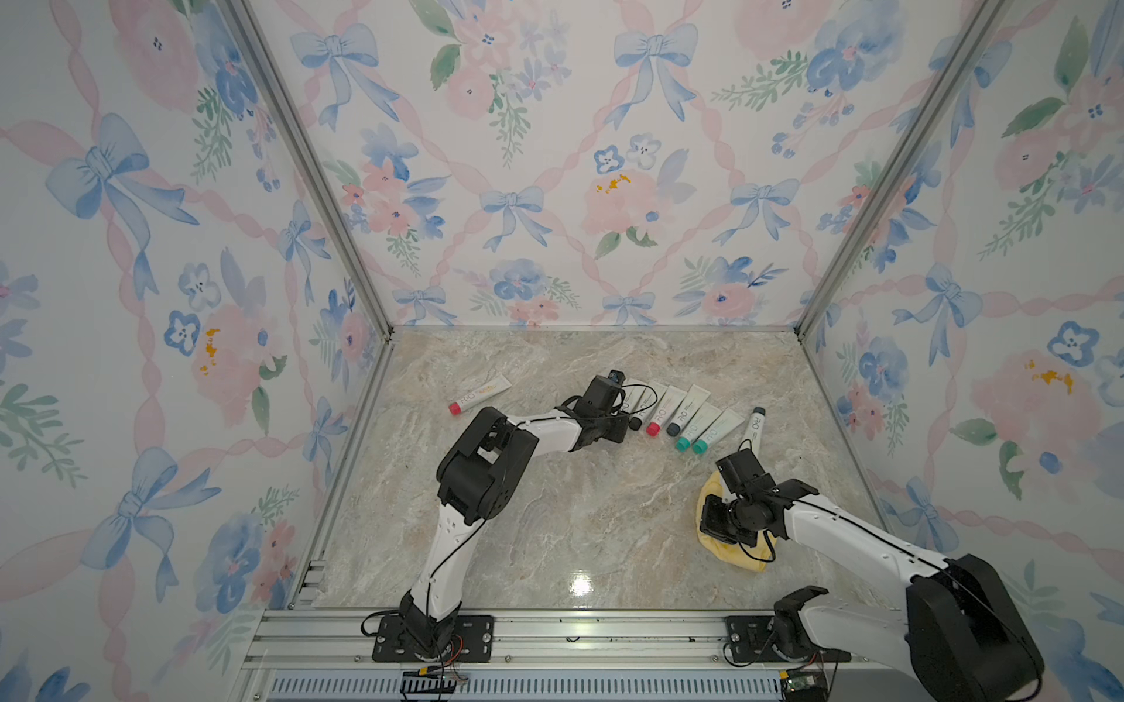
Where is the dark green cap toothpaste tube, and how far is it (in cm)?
(697, 395), 109.0 cm
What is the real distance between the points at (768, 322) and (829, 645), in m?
0.861
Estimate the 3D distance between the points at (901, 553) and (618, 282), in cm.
83.0
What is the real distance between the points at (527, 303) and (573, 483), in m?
0.519
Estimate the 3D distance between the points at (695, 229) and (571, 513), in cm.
70.9
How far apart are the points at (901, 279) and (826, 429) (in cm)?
35.9
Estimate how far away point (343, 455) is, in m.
1.037
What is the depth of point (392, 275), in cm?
112.8
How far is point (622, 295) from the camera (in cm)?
118.8
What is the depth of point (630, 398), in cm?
106.8
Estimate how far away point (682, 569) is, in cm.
83.5
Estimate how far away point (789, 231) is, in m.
1.032
